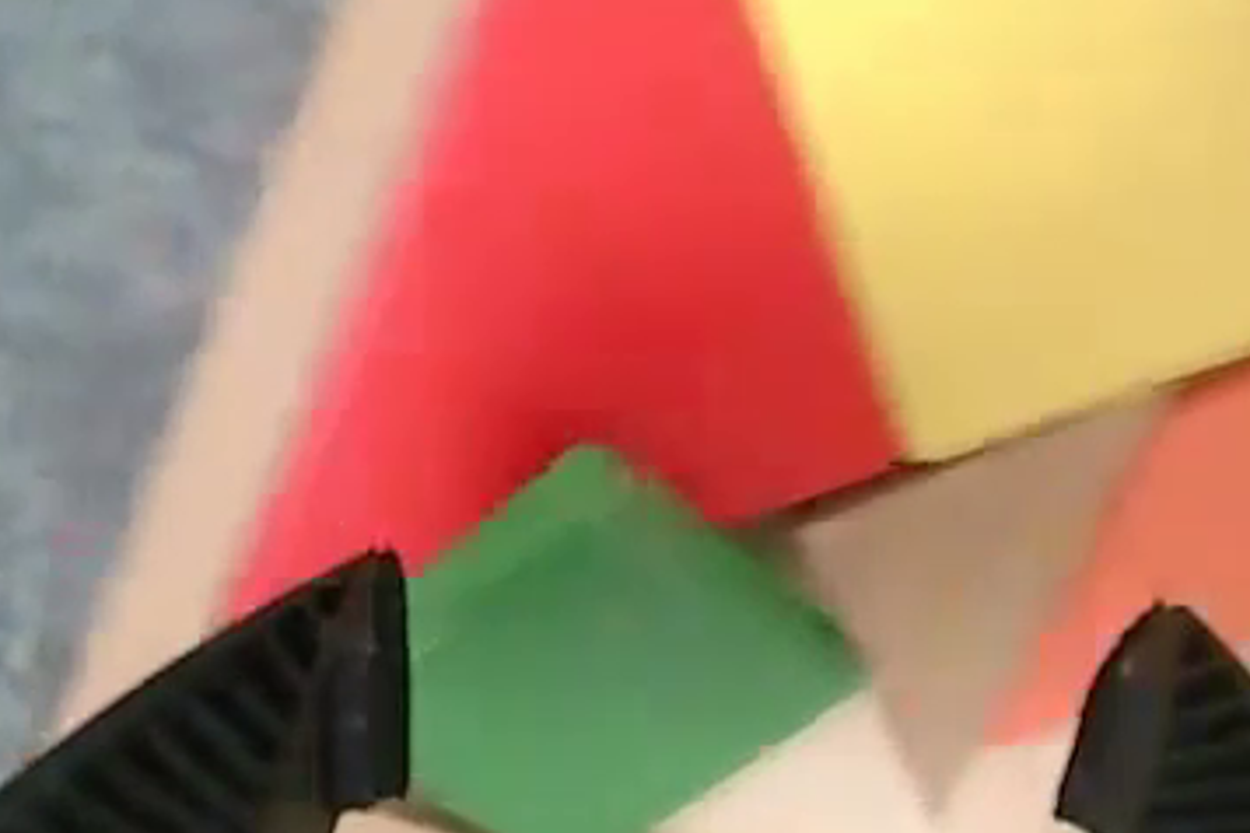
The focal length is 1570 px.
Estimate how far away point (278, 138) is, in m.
0.136
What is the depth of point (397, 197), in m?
0.129
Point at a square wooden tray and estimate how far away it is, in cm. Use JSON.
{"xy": [295, 267], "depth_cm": 13.1}
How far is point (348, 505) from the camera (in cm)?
13.8
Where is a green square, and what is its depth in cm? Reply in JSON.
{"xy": [607, 656], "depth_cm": 13.4}
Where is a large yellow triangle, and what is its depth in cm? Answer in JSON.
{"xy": [1076, 106], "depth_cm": 12.7}
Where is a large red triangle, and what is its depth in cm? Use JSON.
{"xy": [572, 232], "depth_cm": 13.0}
